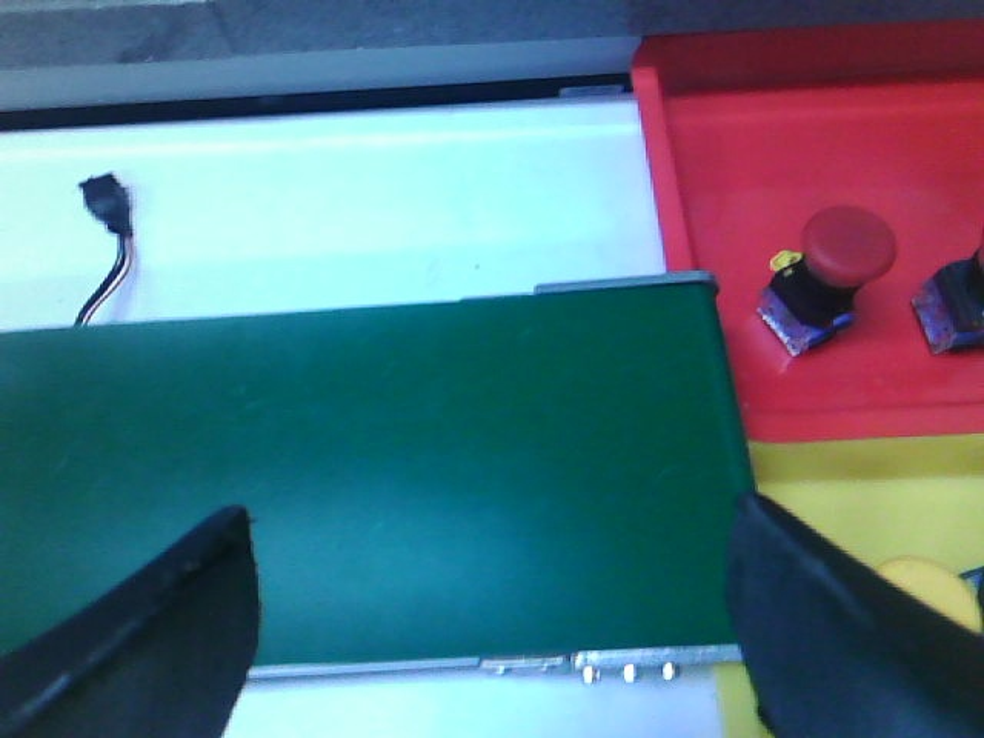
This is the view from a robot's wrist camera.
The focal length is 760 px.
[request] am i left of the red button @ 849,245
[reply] Yes.
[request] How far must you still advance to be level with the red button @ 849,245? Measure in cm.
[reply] 21.8 cm.
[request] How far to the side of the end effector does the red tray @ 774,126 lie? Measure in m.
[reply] 0.158 m right.
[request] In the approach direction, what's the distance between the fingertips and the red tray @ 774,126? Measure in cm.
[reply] 35.5 cm.
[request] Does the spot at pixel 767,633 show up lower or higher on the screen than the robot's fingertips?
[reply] Lower.
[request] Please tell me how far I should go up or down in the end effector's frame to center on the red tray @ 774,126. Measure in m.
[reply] 0.038 m up.
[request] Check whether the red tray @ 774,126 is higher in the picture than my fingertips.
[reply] Yes.
